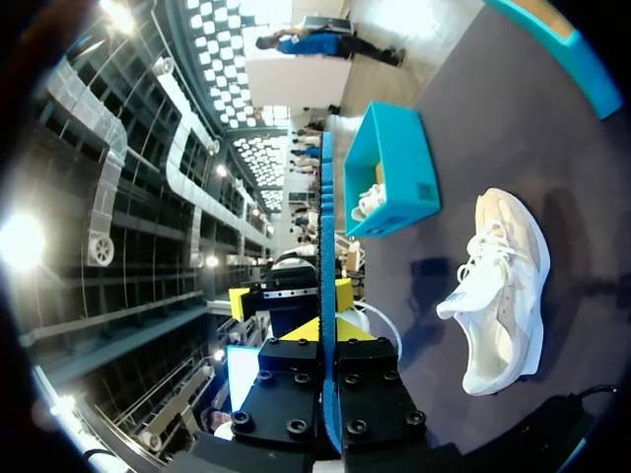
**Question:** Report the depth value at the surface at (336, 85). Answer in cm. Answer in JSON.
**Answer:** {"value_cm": 454.8}

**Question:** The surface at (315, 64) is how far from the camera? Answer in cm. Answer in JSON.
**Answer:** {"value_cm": 383.6}

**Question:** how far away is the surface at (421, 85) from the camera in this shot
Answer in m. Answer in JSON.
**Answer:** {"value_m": 1.479}

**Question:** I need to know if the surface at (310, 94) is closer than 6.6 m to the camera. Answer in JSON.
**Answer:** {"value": true}

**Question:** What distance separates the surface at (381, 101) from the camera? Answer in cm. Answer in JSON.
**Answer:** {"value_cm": 249.7}

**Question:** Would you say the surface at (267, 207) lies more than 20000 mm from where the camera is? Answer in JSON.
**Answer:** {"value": false}

